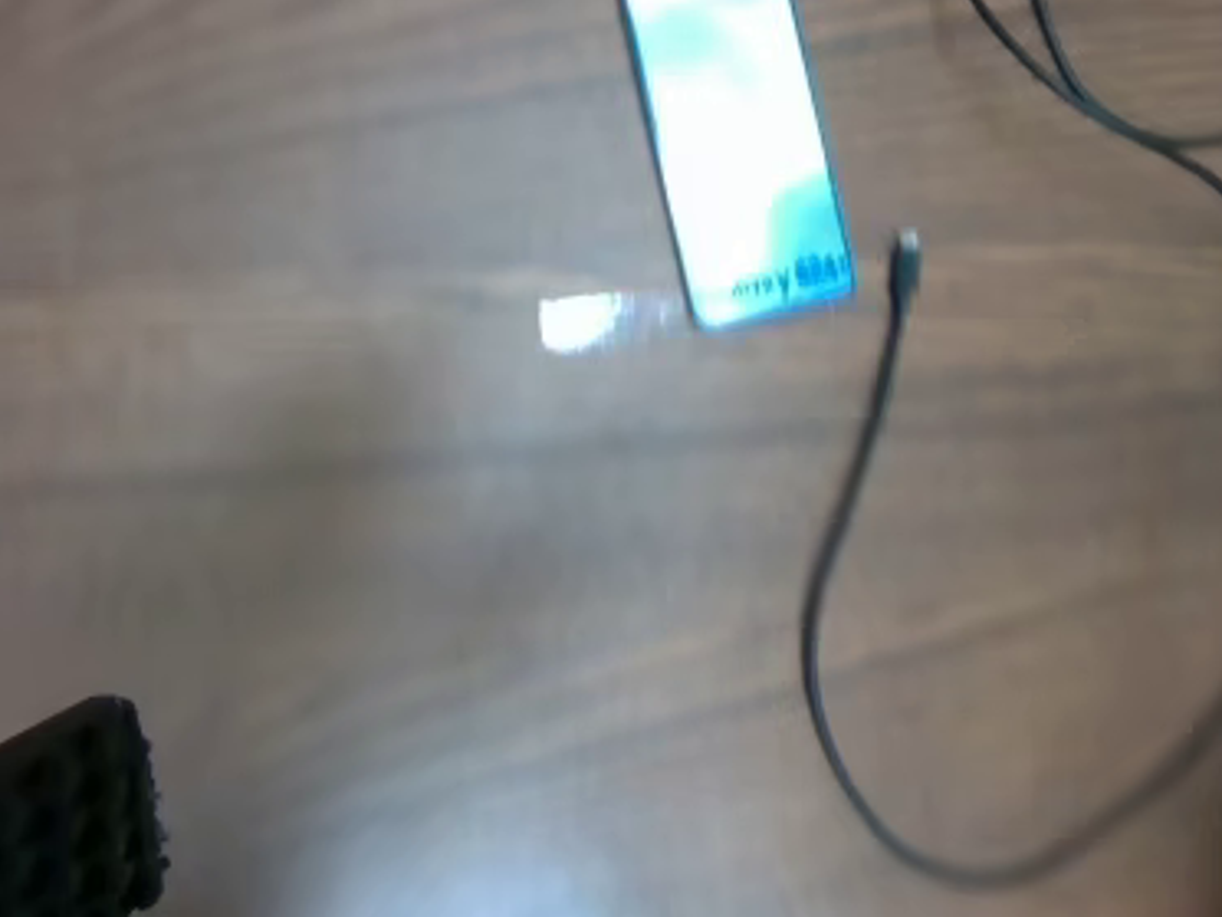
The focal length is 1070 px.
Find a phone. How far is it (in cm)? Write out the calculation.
Location: (750, 192)
Opposite edges: (656, 152), (816, 114)
Size in pixels = sqrt((816 - 656)^2 + (152 - 114)^2) = 164 px
True size: about 7.4 cm
Depth = focal length * true size / size in pixels = 1070 * 7.4 / 164 = 48.3 cm
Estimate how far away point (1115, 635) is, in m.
0.51
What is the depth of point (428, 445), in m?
0.44
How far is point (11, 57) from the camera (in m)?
0.41
